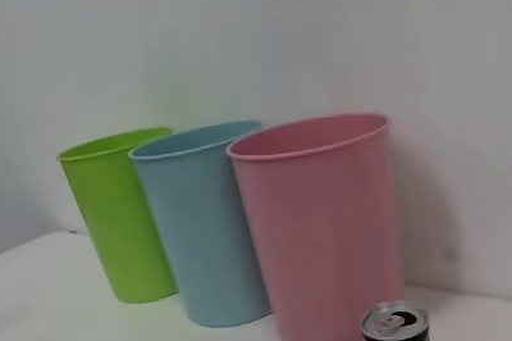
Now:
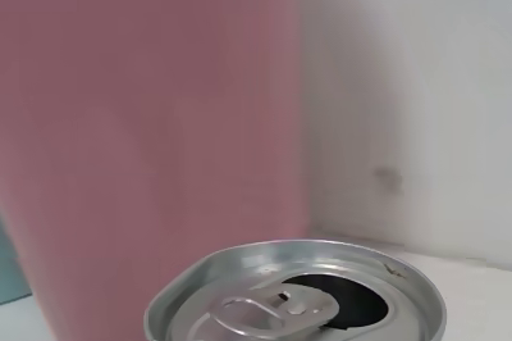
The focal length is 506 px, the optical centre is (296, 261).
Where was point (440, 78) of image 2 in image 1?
[474, 199]
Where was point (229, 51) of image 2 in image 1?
[368, 207]
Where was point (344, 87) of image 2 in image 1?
[424, 204]
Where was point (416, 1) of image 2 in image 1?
[457, 164]
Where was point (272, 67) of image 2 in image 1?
[385, 209]
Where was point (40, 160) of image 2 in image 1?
[293, 253]
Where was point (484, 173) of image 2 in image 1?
[504, 248]
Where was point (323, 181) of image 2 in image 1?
[415, 254]
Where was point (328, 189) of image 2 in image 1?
[418, 258]
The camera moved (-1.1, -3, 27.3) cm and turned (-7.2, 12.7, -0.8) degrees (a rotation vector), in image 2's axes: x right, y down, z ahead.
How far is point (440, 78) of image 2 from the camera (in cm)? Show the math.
Same point in image 1: (474, 199)
Lens distortion: small
Corrected for the turn = (474, 199) rotated by (7.2, -12.7, 0.8) degrees = (359, 139)
Disparity in x = 359 - 440 = -81 px
Pixels from centre = 359 - 296 = 63 px
Depth = (focal length × move right - pixels from centre × move ahead) / disparity = (506 × (-1.1) - 63 × 27.3) / (-81) = (-556.6 - 1719.9) / (-81) = -2276.5 / (-81) = 28.1 cm
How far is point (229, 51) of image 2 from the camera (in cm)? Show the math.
Same point in image 1: (368, 207)
Lens distortion: small
Corrected for the turn = (368, 207) rotated by (7.2, -12.7, 0.8) degrees = (257, 142)
Disparity in y = 142 - 51 = 91 px
Pixels from centre = 142 - 261 = -119 px
Depth = (focal length × move down - pixels from centre × move ahead) / disparity = (506 × (-3) - (-119) × 27.3) / 91 = (-1518 - (-3248.7)) / 91 = 1730.7 / 91 = 19.0 cm
